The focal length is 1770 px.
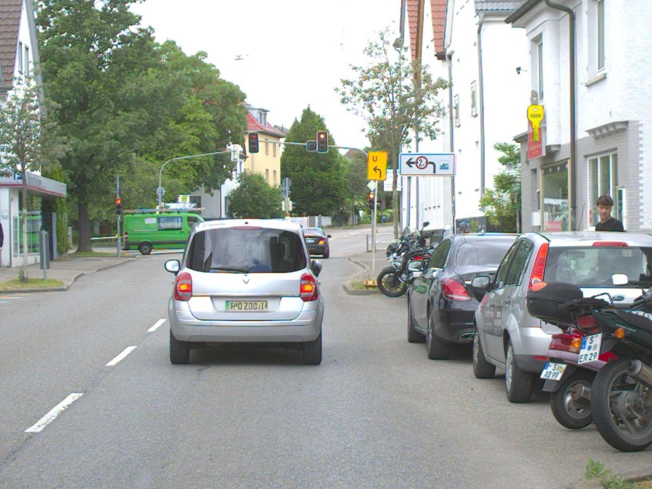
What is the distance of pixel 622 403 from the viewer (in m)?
11.4

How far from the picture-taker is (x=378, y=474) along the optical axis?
1087 cm

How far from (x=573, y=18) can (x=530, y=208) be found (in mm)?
10902

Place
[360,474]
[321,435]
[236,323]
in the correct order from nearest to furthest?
[360,474] < [321,435] < [236,323]

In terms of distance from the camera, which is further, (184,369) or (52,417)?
(184,369)

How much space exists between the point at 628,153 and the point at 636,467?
22.1m

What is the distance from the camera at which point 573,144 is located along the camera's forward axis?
38023mm

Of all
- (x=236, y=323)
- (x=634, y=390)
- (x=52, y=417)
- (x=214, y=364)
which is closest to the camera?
(x=634, y=390)

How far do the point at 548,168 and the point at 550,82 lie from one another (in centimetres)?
250

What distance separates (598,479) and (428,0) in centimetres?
6735

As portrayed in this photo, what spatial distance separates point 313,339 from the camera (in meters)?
18.3

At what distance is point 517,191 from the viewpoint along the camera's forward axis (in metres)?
50.1

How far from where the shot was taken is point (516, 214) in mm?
48581

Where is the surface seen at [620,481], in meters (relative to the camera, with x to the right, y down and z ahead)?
(1.65, 1.31, 9.90)

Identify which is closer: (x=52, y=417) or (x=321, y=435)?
(x=321, y=435)

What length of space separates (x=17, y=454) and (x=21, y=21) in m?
57.5

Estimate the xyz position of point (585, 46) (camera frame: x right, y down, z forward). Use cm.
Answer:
(541, -412, 3701)

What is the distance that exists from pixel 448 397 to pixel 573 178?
25.7 m

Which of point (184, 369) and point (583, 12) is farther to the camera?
point (583, 12)

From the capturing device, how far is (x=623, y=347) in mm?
11460

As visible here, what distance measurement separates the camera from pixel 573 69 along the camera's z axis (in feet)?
125

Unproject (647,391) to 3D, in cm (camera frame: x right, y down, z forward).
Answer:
(213, 97, 1178)

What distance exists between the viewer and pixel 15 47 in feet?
201
